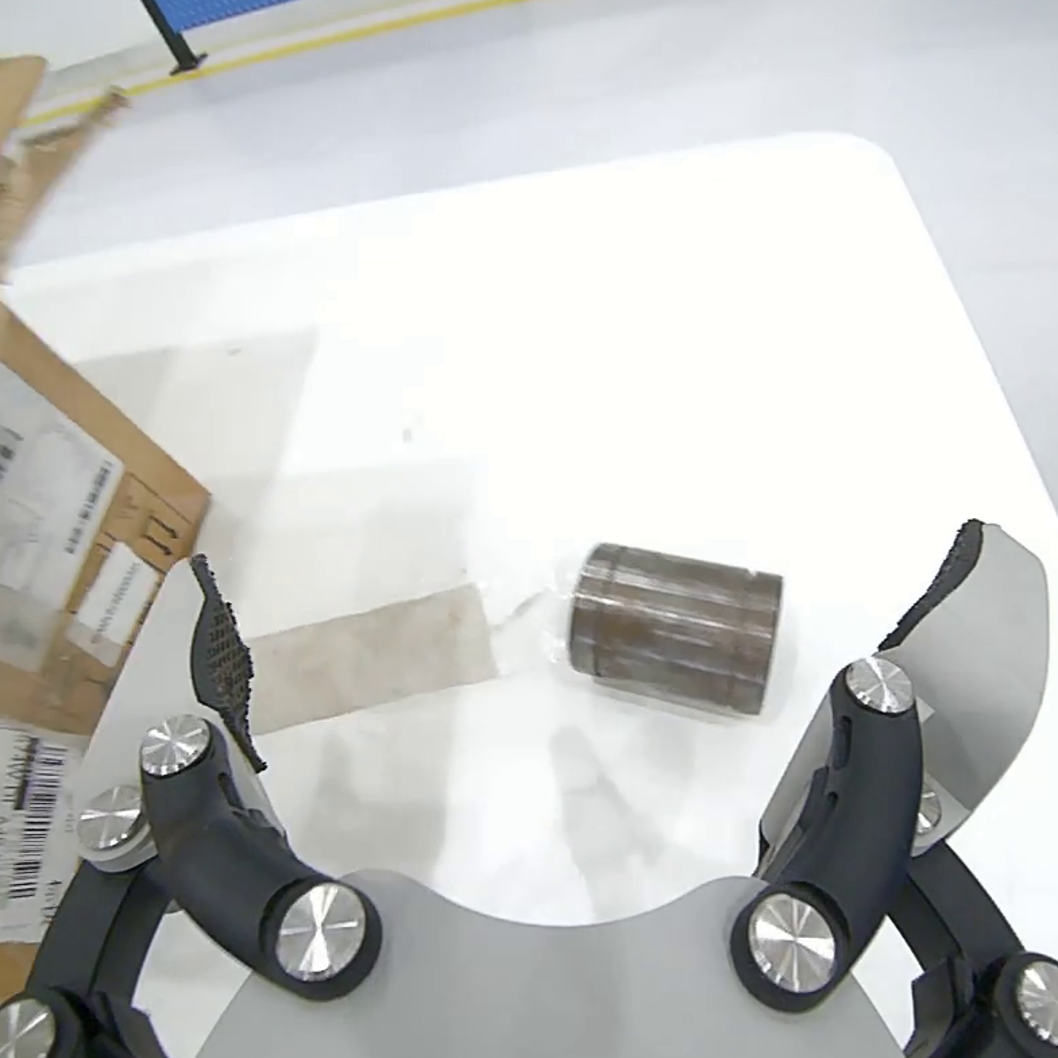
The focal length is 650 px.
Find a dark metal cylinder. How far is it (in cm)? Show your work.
Pixel: (676, 630)
Opposite edges: (571, 611), (774, 649)
Size in pixels = sqrt((774 - 571)**2 + (649 - 611)**2) = 207 px
Real size ~ 7.2 cm
Depth = focal length * real size / size in pixels = 650 * 7.2 / 207 = 22.6 cm
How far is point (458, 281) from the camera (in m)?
0.421
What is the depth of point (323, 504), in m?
0.349
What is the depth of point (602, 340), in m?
0.370
